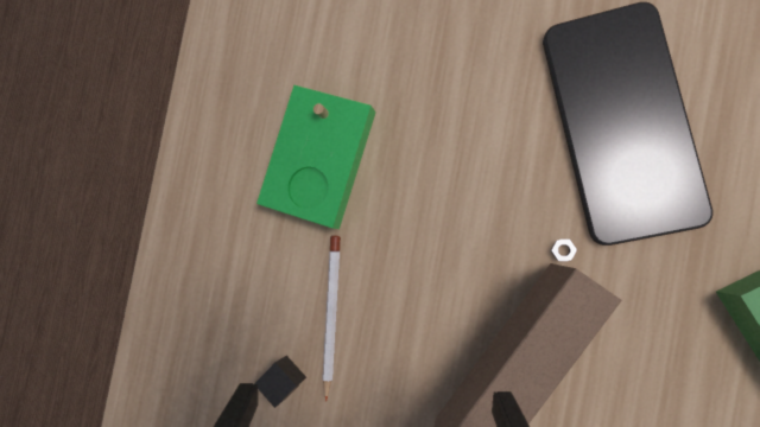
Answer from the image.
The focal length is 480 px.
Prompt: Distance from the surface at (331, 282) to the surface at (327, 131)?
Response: around 106mm

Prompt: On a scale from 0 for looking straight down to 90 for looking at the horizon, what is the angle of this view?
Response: around 11 degrees

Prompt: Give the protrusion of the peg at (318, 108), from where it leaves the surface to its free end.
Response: around 12mm

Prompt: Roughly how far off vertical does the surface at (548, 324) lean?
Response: around 90 degrees

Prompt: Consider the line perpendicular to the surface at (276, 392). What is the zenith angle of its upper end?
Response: around 0 degrees

